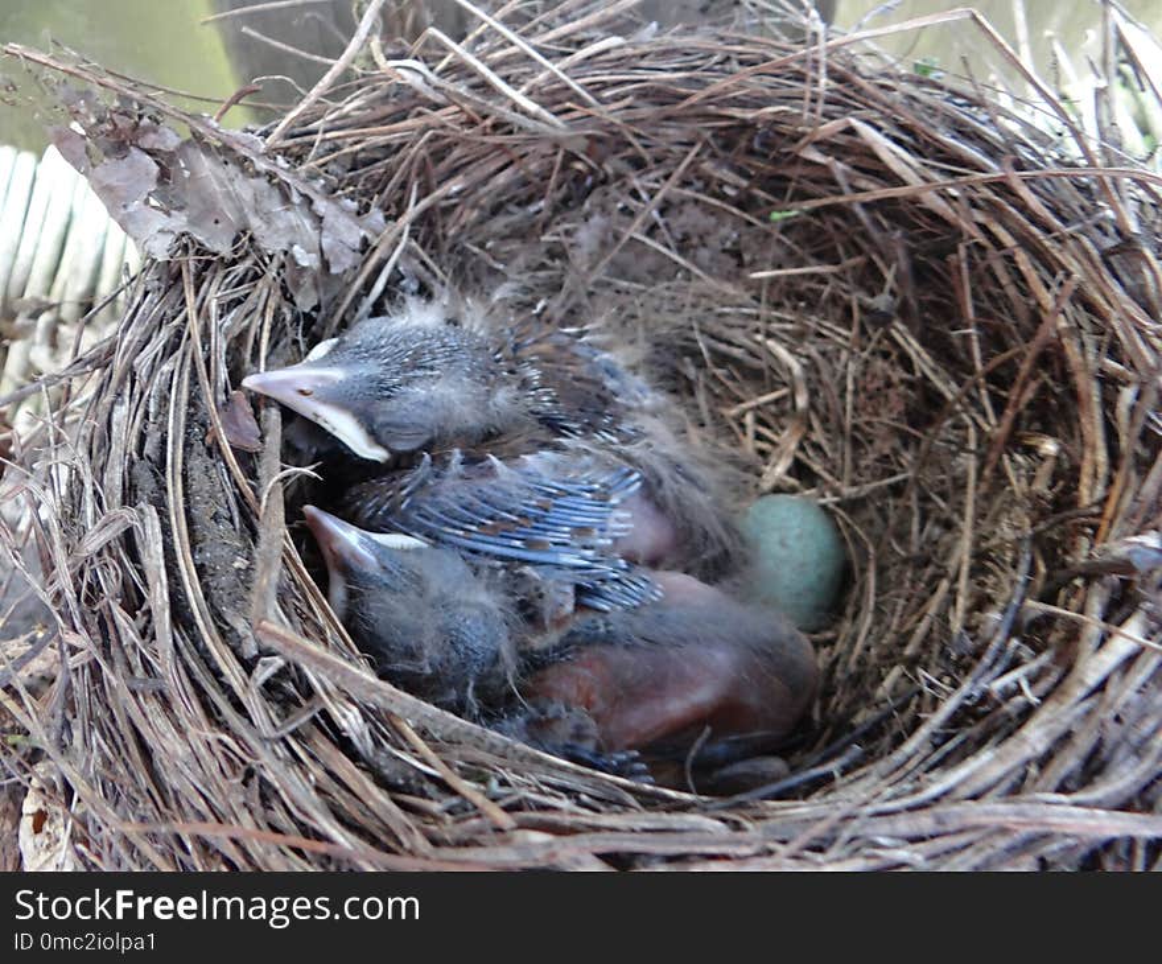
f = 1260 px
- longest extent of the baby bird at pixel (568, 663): 3 inches
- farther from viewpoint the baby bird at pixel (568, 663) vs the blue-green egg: the blue-green egg
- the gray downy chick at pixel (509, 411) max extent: 3 inches
